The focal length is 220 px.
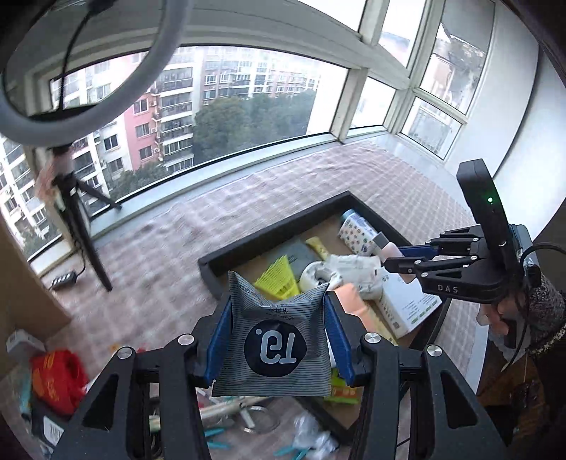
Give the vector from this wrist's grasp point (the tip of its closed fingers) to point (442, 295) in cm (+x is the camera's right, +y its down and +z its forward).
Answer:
(13.7, 1.2, 1.0)

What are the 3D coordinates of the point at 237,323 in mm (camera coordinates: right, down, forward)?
(-24, 46, 114)

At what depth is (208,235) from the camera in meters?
0.364

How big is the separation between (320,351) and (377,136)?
119.7 cm

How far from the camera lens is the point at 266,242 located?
344mm

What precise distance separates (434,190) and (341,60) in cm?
61.5

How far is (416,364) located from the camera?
2.34 inches

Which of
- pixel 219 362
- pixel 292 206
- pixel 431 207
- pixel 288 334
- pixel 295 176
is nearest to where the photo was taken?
pixel 219 362

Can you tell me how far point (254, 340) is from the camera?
0.108m

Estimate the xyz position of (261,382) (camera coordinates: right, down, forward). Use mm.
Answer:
(-10, 77, 100)

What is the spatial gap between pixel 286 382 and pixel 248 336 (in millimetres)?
35

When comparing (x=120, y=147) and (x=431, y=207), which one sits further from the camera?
(x=431, y=207)

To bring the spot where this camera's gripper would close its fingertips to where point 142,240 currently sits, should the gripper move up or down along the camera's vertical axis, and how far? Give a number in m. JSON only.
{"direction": "up", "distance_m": 0.034}

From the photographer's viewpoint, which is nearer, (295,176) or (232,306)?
(232,306)

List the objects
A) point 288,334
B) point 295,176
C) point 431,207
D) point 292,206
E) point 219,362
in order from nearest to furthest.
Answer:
point 219,362 → point 288,334 → point 292,206 → point 295,176 → point 431,207

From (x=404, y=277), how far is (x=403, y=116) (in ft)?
4.511

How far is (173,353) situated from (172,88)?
41.7 cm

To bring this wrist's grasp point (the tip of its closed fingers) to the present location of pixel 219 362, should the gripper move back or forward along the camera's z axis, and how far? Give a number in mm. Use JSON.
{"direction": "back", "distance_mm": 53}

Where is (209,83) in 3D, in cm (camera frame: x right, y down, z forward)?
(-14.0, -31.1, 33.3)

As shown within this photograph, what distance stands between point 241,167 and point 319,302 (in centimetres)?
45.5

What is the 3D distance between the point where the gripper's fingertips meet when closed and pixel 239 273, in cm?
20.4

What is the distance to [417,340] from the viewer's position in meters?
0.278

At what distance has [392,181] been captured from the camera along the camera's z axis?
65.1cm

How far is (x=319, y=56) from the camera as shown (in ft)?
1.398

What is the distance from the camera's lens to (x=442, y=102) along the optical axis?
0.844m

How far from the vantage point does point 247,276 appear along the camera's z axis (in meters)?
0.324

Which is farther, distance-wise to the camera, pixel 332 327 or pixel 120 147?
pixel 120 147
